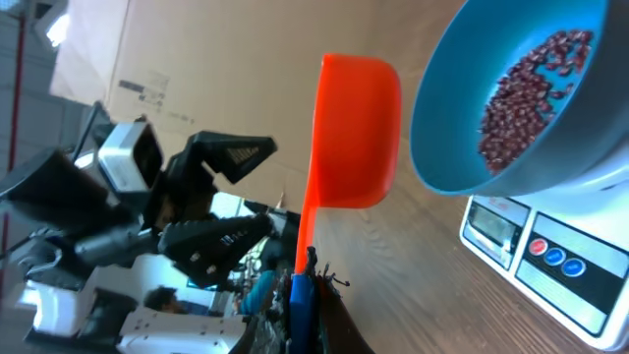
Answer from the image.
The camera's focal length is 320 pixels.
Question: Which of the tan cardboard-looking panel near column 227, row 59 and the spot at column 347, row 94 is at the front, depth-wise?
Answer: spot at column 347, row 94

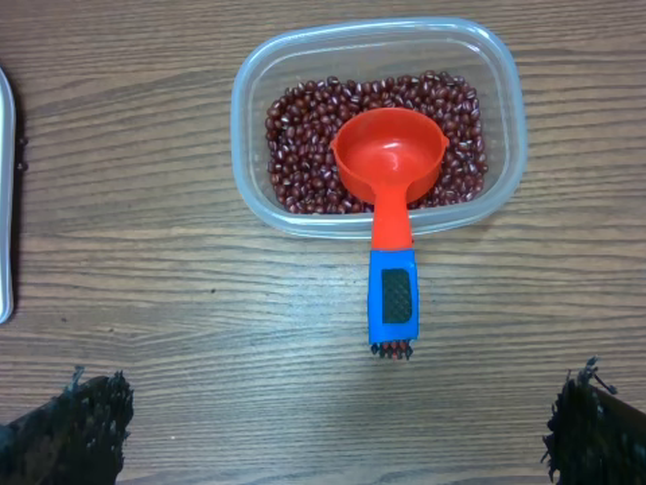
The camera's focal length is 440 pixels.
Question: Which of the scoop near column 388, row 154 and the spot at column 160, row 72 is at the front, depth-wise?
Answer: scoop near column 388, row 154

